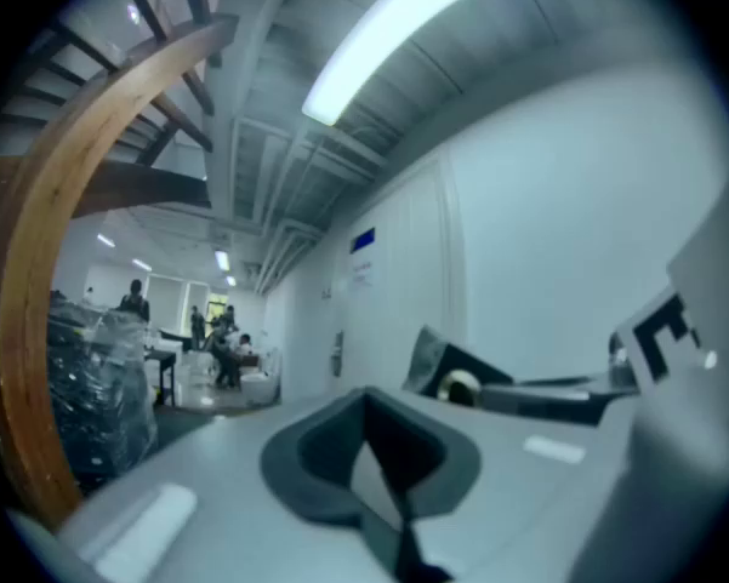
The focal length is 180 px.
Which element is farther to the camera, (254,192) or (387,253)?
(254,192)

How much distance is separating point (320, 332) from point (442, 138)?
1692 mm

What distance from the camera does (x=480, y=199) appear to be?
23.93 inches

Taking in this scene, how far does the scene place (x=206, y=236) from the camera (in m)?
2.362

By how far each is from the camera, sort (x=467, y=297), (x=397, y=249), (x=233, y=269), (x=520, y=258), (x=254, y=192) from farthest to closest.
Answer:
(x=233, y=269) > (x=254, y=192) > (x=397, y=249) > (x=467, y=297) > (x=520, y=258)

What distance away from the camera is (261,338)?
16.237 feet

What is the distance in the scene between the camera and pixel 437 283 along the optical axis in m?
0.728

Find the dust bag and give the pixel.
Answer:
(439, 356)

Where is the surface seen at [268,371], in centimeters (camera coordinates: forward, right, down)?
(287.8, -171.9, 143.6)

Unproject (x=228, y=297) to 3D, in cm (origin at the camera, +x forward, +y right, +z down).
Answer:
(454.1, -392.4, 15.6)

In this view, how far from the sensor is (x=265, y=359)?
3.166m

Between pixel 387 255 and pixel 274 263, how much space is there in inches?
103.09

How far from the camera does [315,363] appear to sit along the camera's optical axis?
62.90 inches

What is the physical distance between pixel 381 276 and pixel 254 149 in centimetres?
156.7

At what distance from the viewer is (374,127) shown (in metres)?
1.054

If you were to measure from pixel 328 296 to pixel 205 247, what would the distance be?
3203 mm

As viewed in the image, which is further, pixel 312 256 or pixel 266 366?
pixel 266 366

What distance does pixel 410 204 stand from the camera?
93.8 centimetres
